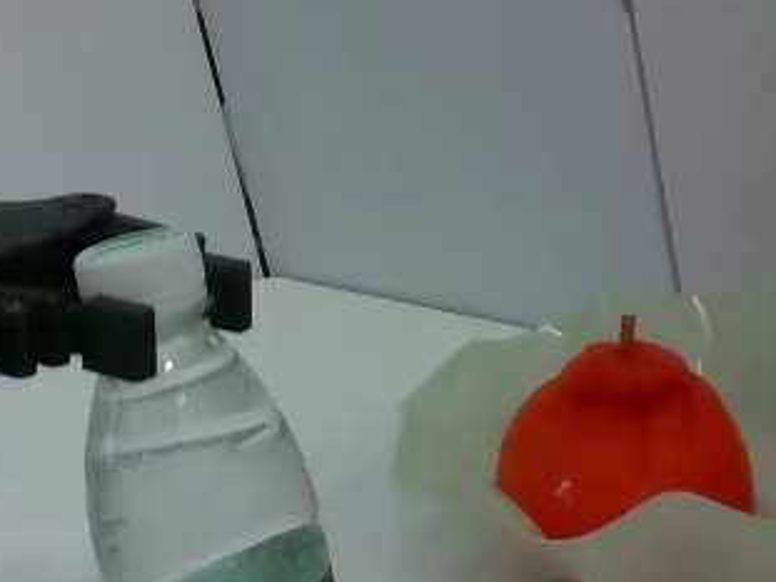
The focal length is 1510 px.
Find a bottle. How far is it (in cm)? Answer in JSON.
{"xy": [203, 500], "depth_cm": 37.4}
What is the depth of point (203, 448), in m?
0.374
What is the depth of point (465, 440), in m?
0.579
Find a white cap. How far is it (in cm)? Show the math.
Location: (153, 268)
Edge pixels: (80, 287), (203, 267)
Span in the image = √((203 − 80)² + (287 − 267)²) = 125 px
Actual span ≈ 3.1 cm
Distance = focal length × actual span ÷ span in the image = 1510 × 3.1 ÷ 125 = 37.4 cm
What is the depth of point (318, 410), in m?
0.773
